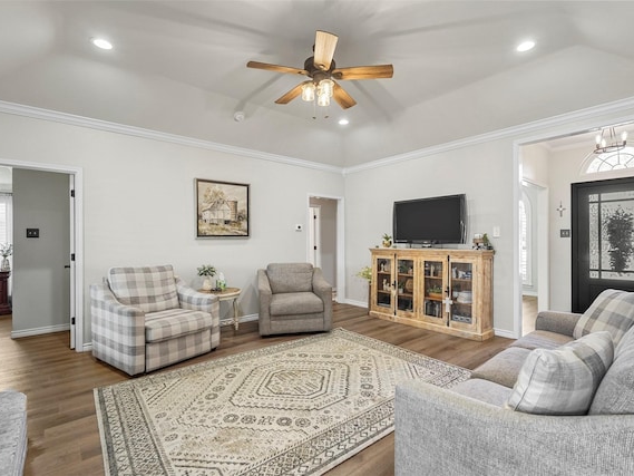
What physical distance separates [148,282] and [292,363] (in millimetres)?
1852

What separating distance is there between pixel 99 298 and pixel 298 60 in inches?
118

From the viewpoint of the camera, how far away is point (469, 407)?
116 centimetres

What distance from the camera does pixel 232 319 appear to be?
185 inches

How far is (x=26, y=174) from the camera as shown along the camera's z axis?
4.27m

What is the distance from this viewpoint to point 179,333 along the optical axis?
123 inches

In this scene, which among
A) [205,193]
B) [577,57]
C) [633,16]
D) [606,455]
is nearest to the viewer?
[606,455]

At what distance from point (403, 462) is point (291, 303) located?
9.10ft

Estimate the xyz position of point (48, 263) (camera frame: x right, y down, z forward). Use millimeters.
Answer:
(-3559, 339, 4418)

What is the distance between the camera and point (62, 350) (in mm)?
3639

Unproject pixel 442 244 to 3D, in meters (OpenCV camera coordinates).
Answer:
(1.79, 0.09, 4.61)

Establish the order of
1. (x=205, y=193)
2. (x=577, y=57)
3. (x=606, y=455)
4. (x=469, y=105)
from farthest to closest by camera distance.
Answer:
(x=205, y=193) > (x=469, y=105) > (x=577, y=57) > (x=606, y=455)

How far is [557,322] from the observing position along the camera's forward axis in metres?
2.62

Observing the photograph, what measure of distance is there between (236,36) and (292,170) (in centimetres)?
278

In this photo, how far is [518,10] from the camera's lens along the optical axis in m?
2.33

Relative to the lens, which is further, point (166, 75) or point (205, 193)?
point (205, 193)

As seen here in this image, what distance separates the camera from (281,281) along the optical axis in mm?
4644

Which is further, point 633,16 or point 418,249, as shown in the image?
point 418,249

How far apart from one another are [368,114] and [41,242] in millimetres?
4624

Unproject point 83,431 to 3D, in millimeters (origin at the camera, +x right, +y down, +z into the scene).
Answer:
(-1486, 1233, 2114)

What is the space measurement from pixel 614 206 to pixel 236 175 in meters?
5.51

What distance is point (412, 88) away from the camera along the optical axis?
3605 mm

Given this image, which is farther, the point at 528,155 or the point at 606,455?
the point at 528,155
